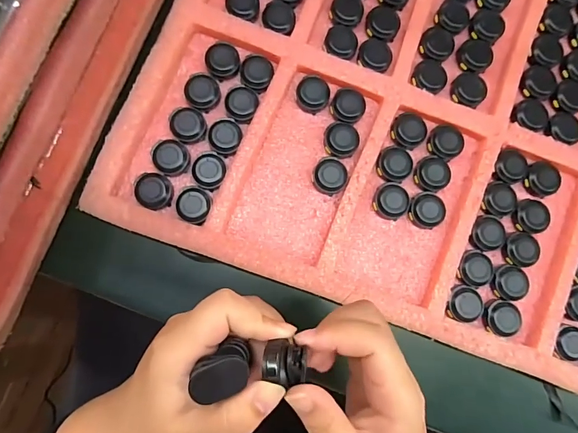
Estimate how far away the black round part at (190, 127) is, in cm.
32.4
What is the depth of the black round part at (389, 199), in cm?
32.9
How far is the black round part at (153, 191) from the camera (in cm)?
31.6
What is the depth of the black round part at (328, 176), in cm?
32.8
